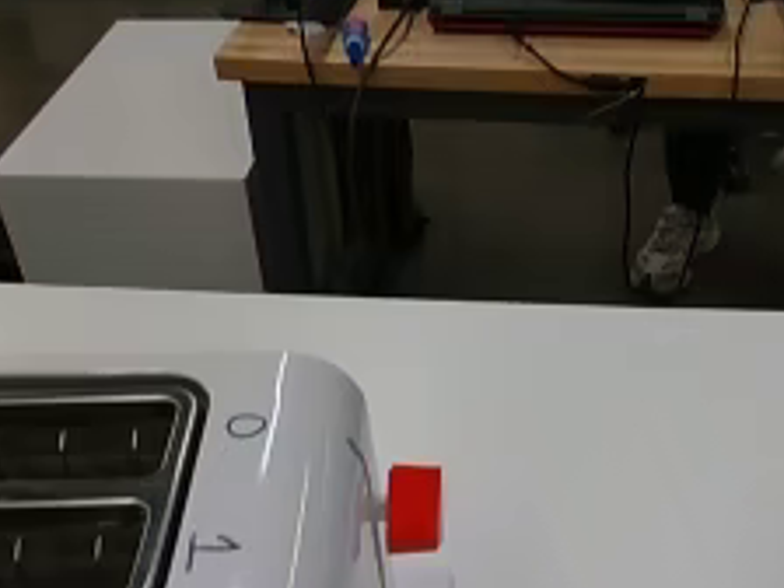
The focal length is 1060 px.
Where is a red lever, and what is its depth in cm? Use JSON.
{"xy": [414, 509], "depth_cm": 33.1}
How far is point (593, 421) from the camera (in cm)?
64.5
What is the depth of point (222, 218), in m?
1.56
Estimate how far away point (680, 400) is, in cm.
65.7
